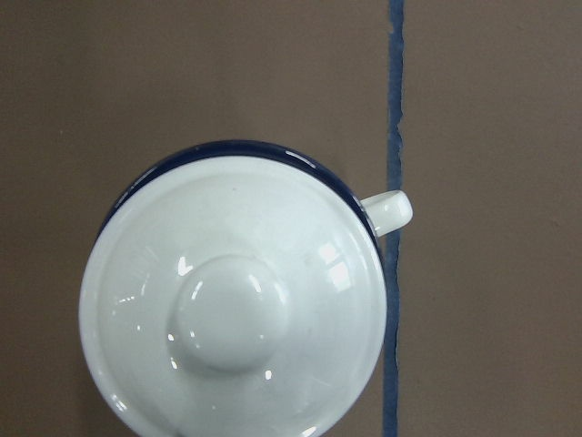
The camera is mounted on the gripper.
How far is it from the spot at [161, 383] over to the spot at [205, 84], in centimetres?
17.2 cm.
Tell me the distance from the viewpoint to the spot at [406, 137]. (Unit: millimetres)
258 mm.
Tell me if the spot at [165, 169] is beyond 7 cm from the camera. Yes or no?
Yes.
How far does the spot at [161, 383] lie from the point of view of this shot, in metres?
0.140 m.
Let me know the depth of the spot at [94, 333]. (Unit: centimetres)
13.8 cm.
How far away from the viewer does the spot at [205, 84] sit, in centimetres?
24.8 cm.
